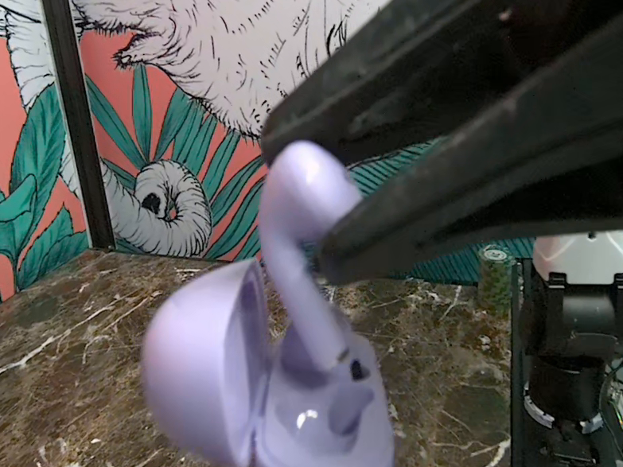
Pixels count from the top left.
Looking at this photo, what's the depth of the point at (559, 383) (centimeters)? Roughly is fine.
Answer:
Roughly 48 cm.
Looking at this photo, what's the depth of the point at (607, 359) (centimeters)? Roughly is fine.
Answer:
Roughly 45 cm.
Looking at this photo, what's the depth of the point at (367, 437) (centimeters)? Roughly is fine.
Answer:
Roughly 8 cm.
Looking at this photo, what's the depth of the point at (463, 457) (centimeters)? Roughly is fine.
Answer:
Roughly 49 cm.
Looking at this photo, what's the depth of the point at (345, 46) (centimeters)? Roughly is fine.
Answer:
Roughly 8 cm.
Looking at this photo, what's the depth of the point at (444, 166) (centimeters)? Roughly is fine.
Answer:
Roughly 7 cm.
